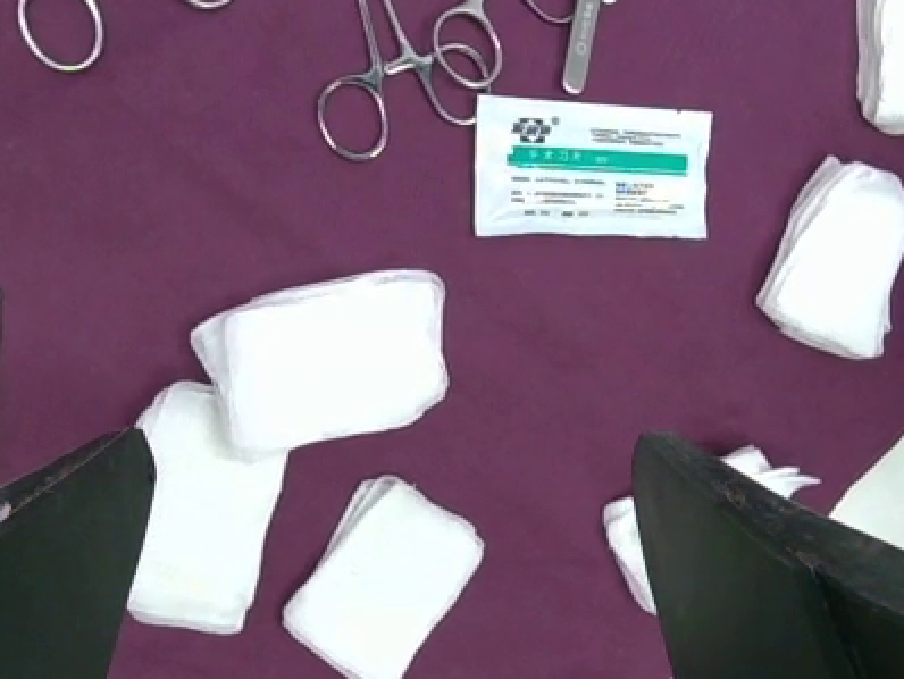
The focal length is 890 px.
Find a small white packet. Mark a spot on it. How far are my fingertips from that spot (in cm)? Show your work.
Where the fingertips would meet: at (389, 448), depth ~ 14.9 cm
Small white packet: at (562, 166), depth ~ 32.0 cm
Forward = object depth - fingertip depth = 32.0 - 14.9 = 17.1 cm
Right of the fingertips ~ 5.5 cm
Down from the fingertips ~ -8.2 cm
Straight-line distance = sqrt(forward**2 + right**2 + down**2) = sqrt(17.1**2 + 5.5**2 + (-8.2)**2) = 19.7 cm
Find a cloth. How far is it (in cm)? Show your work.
Pixel: (214, 507)
Opposite edges: (200, 629), (215, 396)
Span in pixels = sqrt((215 - 200)**2 + (629 - 396)**2) = 233 px
Real span ~ 7.8 cm
Distance from the camera = focal length * real span / span in pixels = 890 * 7.8 / 233 = 29.8 cm
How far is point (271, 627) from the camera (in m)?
0.310
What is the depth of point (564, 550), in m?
0.341
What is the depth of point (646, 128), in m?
0.329
